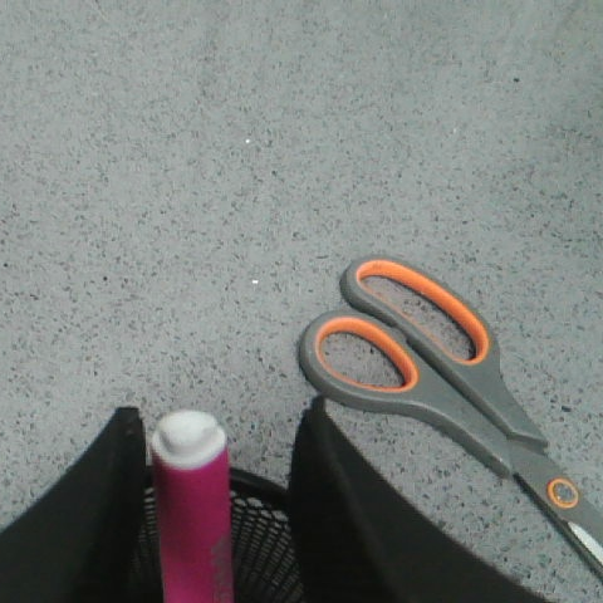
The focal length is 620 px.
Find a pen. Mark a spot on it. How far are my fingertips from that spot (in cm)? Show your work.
Where the fingertips would meet: at (220, 452), depth: about 11.6 cm
Pen: at (192, 515), depth: about 12.4 cm
Forward = object depth - fingertip depth = 12.4 - 11.6 = 0.8 cm
Right of the fingertips: about -0.5 cm
Down from the fingertips: about 1.5 cm
Straight-line distance = sqrt(forward^2 + right^2 + down^2) = sqrt(0.8^2 + (-0.5)^2 + 1.5^2) = 1.8 cm
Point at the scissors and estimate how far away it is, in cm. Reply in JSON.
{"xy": [422, 364], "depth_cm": 25.8}
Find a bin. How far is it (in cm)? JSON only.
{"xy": [259, 542], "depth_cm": 14.6}
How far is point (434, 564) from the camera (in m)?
0.07
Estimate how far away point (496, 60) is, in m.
0.41
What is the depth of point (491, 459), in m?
0.24
